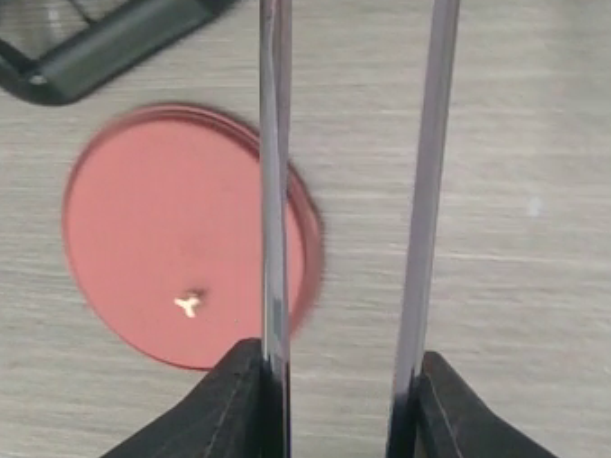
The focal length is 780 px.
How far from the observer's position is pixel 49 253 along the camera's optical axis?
1.459 ft

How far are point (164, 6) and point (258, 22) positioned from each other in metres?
0.043

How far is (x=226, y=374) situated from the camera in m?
0.125

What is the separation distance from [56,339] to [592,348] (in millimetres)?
299

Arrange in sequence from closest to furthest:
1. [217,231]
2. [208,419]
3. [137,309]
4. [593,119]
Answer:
1. [208,419]
2. [593,119]
3. [217,231]
4. [137,309]

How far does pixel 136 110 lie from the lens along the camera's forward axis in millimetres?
399

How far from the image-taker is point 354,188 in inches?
14.87

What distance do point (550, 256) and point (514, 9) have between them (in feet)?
0.367

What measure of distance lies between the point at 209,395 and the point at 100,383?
37.0 centimetres

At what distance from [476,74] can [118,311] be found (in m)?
0.226

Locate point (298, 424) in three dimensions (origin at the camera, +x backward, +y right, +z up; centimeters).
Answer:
(-42.9, -0.4, -10.9)

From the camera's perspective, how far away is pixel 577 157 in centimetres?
34.1

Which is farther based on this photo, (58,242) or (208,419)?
(58,242)

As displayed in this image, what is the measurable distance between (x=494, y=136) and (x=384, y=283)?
3.59 inches

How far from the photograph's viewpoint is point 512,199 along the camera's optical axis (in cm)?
35.5

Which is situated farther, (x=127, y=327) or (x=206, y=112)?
(x=127, y=327)

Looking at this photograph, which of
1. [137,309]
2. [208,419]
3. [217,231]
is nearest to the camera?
[208,419]

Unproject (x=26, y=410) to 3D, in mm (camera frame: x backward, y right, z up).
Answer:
(-486, -172, -112)

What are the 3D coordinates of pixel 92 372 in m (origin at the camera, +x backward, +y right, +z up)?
(-0.461, -0.124, -0.084)

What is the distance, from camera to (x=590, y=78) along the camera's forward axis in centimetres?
33.0

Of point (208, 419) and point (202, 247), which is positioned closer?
point (208, 419)

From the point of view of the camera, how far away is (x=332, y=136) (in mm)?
373

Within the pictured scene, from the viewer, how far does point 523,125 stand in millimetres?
344
